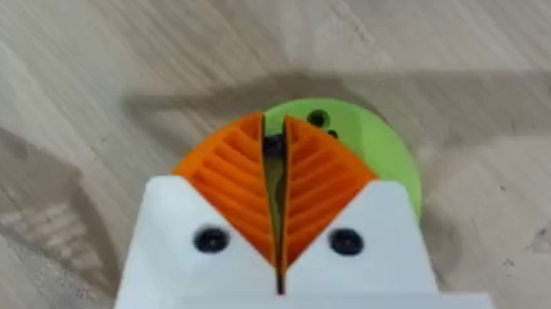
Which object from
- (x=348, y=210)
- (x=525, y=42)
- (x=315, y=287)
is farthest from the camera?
(x=525, y=42)

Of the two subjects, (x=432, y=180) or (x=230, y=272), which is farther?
(x=432, y=180)

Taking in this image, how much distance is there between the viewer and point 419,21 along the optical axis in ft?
0.695

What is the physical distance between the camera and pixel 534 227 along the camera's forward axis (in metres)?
0.219

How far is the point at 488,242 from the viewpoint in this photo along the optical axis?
0.221 m

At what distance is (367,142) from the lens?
0.675 ft

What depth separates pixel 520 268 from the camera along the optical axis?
22.2 cm

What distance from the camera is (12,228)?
232 mm

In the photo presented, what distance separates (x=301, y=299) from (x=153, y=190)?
0.066 m

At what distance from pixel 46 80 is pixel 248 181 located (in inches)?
4.85

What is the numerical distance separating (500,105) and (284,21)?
0.346 ft

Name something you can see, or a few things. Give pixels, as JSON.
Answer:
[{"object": "lime-green disc-headed screw", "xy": [356, 142]}]

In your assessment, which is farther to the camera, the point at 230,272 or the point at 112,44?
the point at 112,44

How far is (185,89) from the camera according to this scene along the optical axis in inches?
8.67

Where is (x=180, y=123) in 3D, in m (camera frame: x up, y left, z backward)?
(0.015, 0.045, -0.222)

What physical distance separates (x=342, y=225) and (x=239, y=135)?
55mm

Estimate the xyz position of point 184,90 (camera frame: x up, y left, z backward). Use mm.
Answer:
(31, 43, -220)

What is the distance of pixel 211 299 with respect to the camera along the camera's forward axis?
0.117 metres
